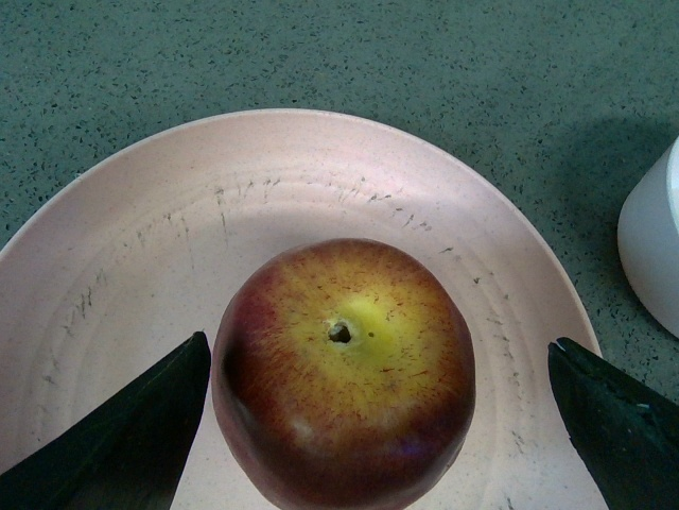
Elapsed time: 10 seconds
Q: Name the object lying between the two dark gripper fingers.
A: It is a red and yellow apple.
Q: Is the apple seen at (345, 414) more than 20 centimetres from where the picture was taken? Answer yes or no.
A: No.
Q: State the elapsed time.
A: 10 seconds
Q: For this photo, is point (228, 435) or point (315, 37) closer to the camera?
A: Point (228, 435) is nearer the lens.
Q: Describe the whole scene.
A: A red and yellow apple sits on a pale pink plate with dark scuff marks, between two dark gripper fingers. The plate rests on a speckled grey-green surface, and part of a white rounded object shows at the right edge.
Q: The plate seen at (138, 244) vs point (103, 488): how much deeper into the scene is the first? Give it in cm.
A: 11.1 centimetres farther.
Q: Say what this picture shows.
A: The picture shows an apple on a pale pink plate, seen from above with two dark gripper fingers on either side.
